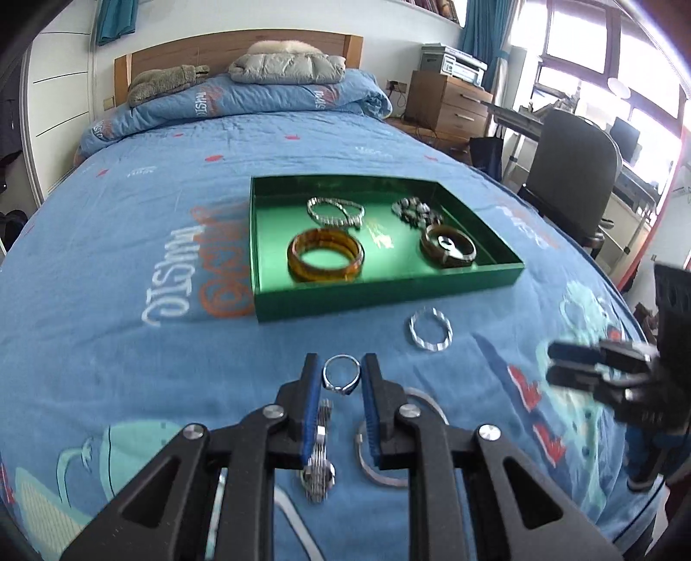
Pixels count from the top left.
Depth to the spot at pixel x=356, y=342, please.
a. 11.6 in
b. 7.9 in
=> b
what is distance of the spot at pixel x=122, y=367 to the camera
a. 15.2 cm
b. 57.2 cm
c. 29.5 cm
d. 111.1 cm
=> a
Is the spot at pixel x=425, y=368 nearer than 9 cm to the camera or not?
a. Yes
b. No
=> b
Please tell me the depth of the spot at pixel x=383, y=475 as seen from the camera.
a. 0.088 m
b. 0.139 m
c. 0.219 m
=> b
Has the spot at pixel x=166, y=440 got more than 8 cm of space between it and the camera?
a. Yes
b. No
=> a
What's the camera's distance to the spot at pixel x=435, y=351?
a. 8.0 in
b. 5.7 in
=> a
